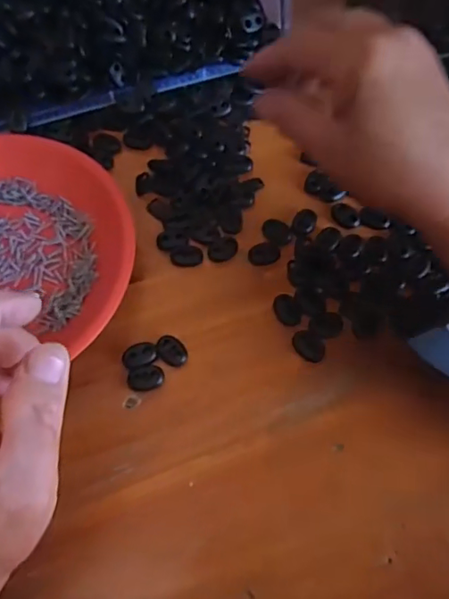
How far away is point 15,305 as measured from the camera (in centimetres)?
20.9

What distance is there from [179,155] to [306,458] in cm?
22.9

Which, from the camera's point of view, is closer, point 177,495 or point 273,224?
point 177,495

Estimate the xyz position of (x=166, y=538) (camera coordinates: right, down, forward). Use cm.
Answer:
(-3.2, 13.0, 29.4)

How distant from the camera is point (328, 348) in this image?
1.114 ft

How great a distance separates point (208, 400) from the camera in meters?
0.327

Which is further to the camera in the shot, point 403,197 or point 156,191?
point 156,191

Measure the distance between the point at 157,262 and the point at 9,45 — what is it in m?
0.203

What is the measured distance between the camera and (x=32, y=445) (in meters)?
0.196

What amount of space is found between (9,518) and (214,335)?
0.177 metres

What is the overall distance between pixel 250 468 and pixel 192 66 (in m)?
0.308

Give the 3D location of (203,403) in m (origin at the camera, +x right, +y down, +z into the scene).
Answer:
(-0.013, 0.064, 0.326)

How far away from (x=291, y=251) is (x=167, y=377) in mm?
122

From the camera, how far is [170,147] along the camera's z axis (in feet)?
1.319

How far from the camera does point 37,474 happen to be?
0.646ft

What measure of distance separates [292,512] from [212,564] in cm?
5.1

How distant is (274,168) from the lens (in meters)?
0.400

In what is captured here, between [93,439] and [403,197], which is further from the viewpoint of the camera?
[93,439]

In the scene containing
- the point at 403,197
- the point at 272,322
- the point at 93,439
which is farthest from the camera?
the point at 272,322

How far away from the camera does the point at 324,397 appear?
12.88 inches

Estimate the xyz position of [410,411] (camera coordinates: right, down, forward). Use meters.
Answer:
(0.112, 0.067, 0.322)

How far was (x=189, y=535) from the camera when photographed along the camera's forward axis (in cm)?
29.5

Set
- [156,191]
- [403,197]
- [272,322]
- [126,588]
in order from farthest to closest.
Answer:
[156,191]
[272,322]
[126,588]
[403,197]
